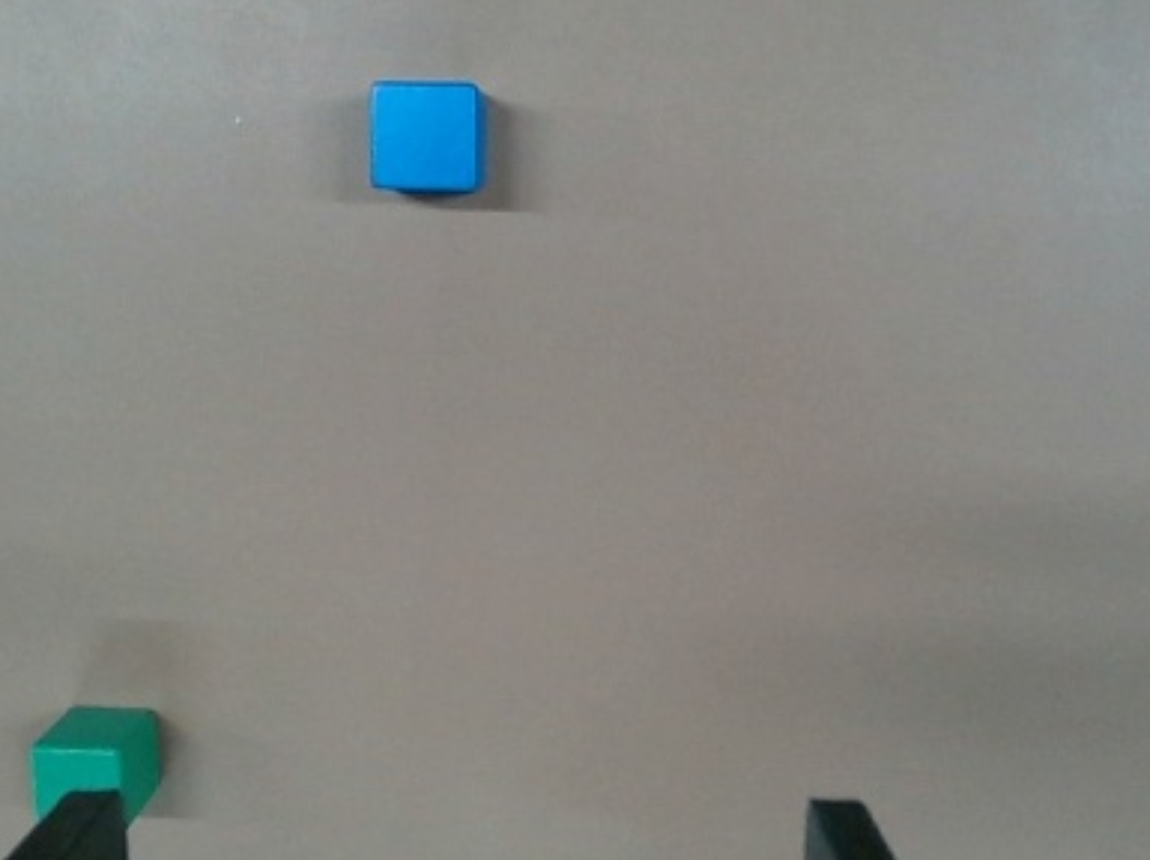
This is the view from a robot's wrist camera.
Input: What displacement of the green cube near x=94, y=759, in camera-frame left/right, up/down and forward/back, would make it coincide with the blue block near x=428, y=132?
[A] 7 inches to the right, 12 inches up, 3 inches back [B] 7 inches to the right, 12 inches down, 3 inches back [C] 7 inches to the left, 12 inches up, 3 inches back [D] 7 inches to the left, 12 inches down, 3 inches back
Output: A
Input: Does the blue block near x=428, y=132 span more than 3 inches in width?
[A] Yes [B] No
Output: B
